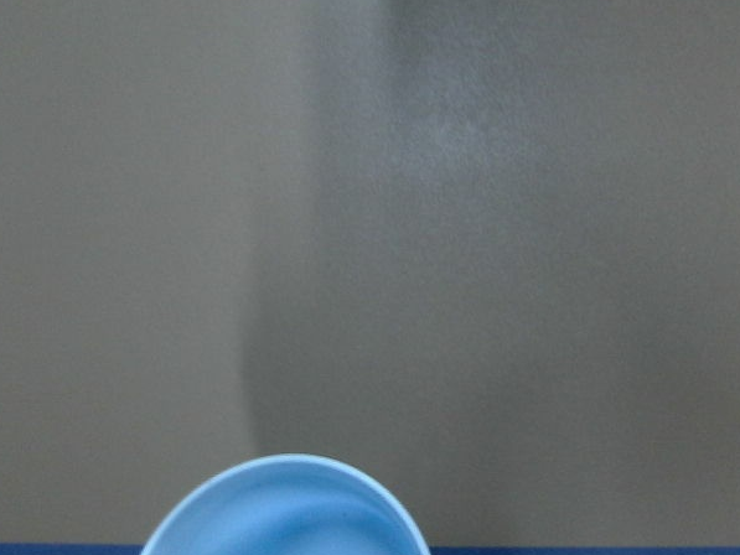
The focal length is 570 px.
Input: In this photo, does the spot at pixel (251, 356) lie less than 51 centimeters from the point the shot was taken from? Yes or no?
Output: yes
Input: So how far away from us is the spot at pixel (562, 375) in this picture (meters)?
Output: 0.233 meters
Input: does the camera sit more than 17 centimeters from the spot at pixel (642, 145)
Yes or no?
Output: yes
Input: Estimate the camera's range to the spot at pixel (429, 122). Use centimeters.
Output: 25.7 centimeters
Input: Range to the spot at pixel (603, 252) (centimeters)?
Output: 23.8 centimeters
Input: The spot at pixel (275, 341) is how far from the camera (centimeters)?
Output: 25.2 centimeters
